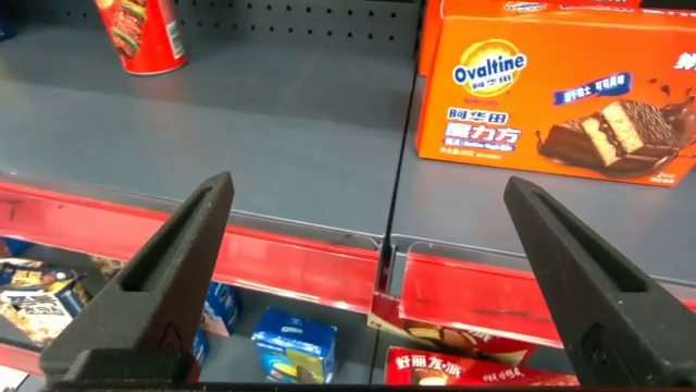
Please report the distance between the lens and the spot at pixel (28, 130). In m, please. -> ~0.300 m.
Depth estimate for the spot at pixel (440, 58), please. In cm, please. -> ~21.6 cm.
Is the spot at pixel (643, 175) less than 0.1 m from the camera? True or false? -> False.
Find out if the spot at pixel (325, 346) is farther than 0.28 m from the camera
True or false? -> True.
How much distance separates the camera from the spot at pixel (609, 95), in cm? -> ~21.2 cm.
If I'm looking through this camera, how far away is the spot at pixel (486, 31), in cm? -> ~20.1 cm.
